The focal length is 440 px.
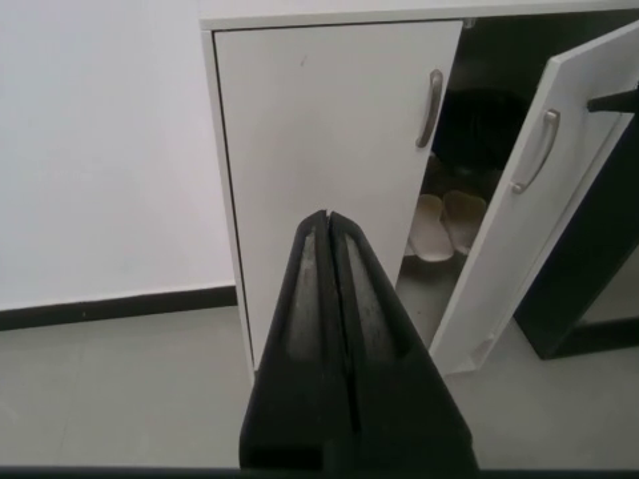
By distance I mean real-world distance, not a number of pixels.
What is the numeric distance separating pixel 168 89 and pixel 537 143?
1.559ft

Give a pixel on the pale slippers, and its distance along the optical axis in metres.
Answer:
(443,226), 0.711 metres

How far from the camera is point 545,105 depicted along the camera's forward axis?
384 mm

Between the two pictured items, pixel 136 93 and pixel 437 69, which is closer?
pixel 437 69

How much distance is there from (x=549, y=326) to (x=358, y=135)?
63.6 cm

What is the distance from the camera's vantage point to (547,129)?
1.359 feet

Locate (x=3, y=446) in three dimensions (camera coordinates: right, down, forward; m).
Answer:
(-0.558, 0.366, 0.725)

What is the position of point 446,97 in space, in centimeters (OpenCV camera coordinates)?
(17.0, -19.1, 60.2)

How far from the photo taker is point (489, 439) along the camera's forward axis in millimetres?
794

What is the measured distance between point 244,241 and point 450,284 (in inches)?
20.38

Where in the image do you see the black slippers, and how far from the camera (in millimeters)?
(483, 123), 571 millimeters

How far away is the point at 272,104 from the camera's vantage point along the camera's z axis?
38.8 cm

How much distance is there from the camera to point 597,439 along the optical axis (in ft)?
2.644

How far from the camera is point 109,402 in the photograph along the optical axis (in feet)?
2.581

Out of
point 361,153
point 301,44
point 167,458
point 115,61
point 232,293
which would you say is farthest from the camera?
point 232,293

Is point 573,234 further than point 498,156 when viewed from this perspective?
Yes

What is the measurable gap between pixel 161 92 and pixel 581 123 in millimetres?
519

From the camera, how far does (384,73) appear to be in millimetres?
395

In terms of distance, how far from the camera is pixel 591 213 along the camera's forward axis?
0.723 meters
